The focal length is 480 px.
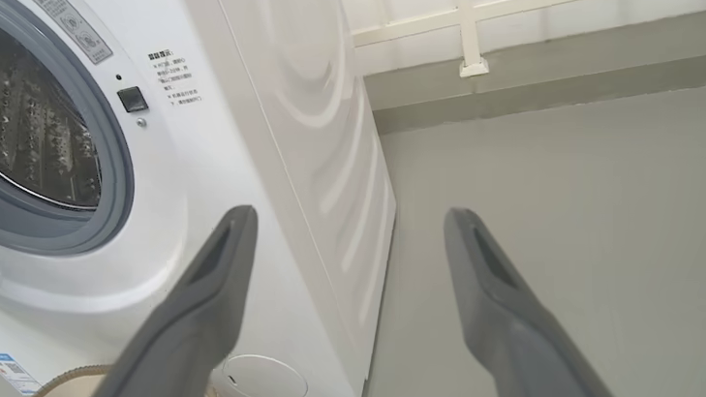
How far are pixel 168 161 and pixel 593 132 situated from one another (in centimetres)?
86.5

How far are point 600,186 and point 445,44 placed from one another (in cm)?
54.2

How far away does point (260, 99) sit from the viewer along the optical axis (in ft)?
1.378

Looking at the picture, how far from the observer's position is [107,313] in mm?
575

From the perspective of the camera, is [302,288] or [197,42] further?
[302,288]

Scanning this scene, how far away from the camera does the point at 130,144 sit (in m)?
0.433

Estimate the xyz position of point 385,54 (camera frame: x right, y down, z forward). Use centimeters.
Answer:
(8.8, -37.9, 124.0)

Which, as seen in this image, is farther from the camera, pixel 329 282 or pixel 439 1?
pixel 439 1

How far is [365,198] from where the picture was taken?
0.710 meters

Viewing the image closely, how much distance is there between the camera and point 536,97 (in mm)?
1107

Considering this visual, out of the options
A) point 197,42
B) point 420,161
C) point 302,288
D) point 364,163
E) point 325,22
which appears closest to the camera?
point 197,42

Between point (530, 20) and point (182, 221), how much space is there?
1.048 meters

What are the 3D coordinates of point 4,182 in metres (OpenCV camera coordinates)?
(-0.440, -0.018, 0.583)

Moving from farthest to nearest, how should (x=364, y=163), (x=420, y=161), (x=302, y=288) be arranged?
(x=420, y=161) > (x=364, y=163) > (x=302, y=288)

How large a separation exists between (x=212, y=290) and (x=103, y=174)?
43.6 cm

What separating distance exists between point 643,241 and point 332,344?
0.496 meters

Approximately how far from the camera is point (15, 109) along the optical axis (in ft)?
1.953

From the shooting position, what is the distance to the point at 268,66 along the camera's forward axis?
43.9 cm

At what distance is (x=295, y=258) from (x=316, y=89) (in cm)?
20.3

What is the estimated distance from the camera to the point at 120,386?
6.4 centimetres

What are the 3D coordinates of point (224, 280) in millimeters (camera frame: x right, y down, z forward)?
(-22, 14, 83)

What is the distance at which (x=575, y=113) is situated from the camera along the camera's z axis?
105.1 centimetres

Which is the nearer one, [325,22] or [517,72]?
[325,22]
